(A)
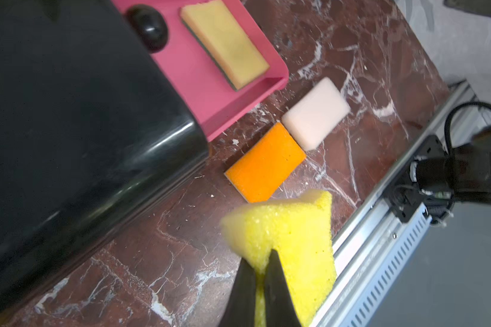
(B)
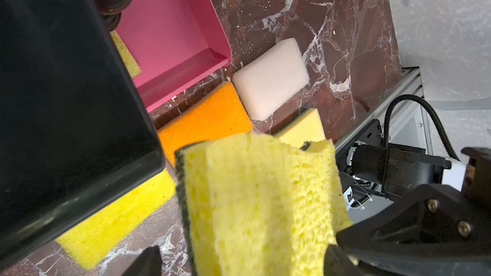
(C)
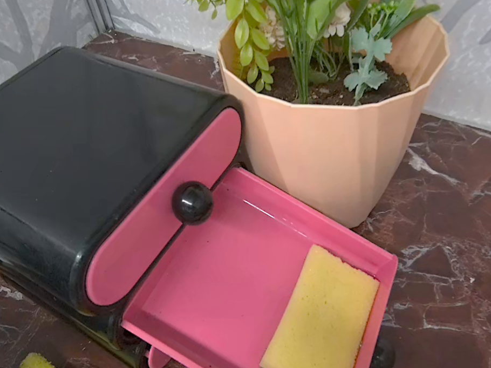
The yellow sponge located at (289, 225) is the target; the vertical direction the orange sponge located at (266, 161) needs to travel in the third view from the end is down.
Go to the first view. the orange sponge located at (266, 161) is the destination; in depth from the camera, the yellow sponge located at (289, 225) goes farther
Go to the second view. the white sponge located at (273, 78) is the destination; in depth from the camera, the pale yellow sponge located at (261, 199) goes farther
